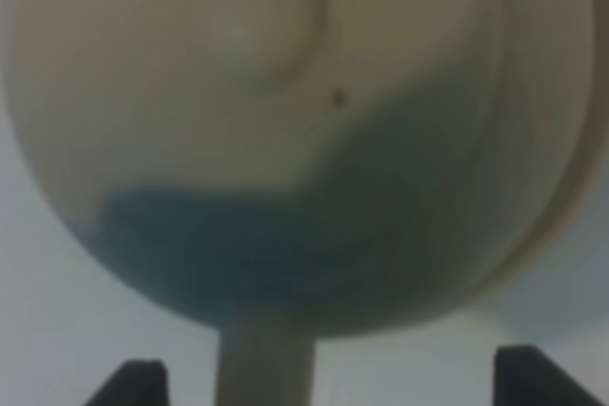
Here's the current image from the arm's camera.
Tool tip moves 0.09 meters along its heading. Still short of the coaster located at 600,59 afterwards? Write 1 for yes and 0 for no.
0

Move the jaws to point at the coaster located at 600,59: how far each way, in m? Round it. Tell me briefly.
Correction is 0.05 meters to the right and 0.04 meters up.

